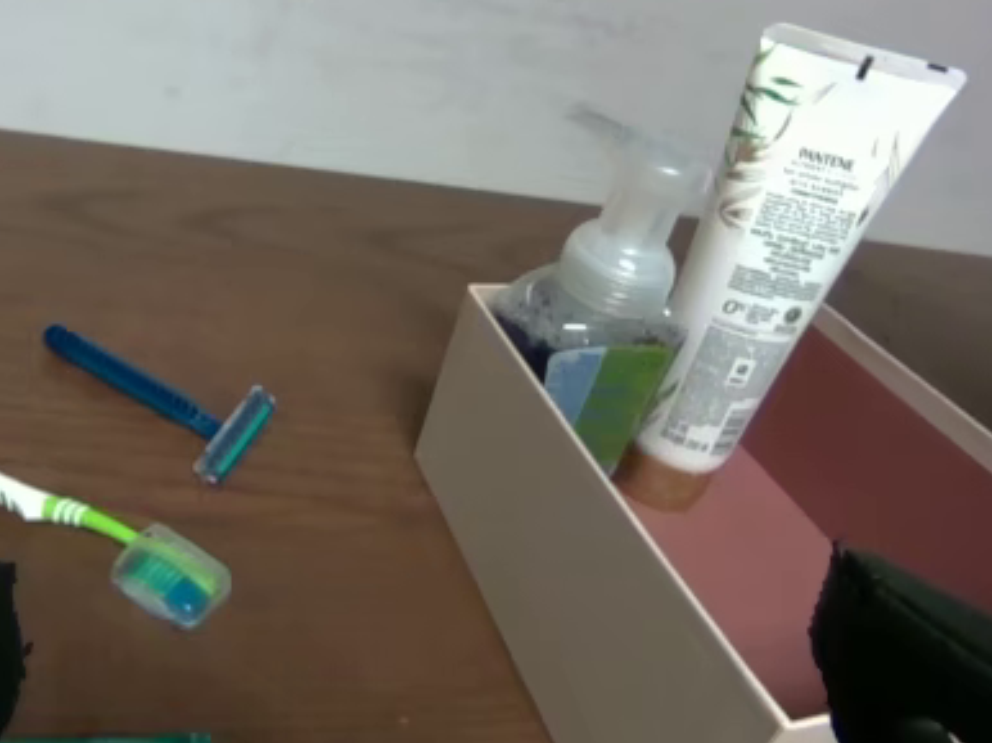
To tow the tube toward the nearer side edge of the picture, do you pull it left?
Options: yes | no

no

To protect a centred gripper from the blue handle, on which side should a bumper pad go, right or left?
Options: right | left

left

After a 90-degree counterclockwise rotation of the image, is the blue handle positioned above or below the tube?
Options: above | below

below

